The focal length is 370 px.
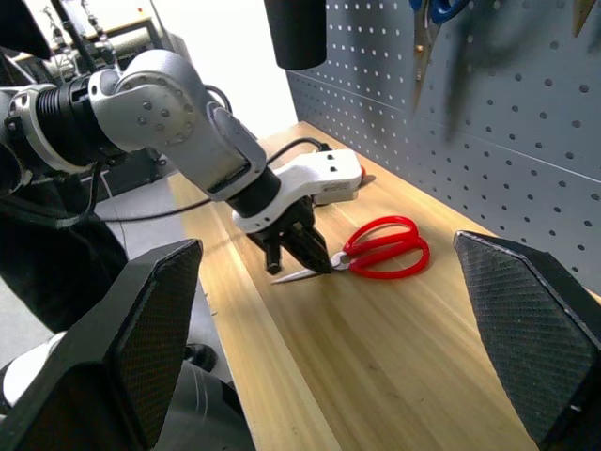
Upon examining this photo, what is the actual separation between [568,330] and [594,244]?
0.939ft

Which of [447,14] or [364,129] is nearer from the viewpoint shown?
[447,14]

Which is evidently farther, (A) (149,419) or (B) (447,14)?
(B) (447,14)

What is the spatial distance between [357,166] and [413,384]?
7.40 inches

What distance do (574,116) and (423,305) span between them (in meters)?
0.19

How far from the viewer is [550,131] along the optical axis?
271mm

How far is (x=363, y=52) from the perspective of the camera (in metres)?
0.45

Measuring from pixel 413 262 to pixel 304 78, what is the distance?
425 millimetres

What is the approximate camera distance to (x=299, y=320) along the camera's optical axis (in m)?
0.36

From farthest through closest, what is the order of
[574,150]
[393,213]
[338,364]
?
1. [393,213]
2. [338,364]
3. [574,150]

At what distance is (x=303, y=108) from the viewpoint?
2.418 feet

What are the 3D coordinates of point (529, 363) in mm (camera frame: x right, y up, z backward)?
(46, -27, -72)

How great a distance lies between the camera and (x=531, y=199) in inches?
12.52

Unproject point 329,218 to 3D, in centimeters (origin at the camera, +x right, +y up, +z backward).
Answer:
(4.3, 0.7, -47.9)

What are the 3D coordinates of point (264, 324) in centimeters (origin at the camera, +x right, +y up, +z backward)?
(-3.2, -10.1, -37.1)

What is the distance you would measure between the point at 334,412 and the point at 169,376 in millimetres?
240

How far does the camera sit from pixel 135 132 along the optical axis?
0.26 metres

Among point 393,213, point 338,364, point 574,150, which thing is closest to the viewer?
point 574,150

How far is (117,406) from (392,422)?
0.25 meters

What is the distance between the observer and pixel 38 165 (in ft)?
0.91

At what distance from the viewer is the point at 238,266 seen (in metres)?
0.45

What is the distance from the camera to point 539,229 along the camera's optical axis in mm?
323

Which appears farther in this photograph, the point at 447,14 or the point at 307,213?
the point at 307,213
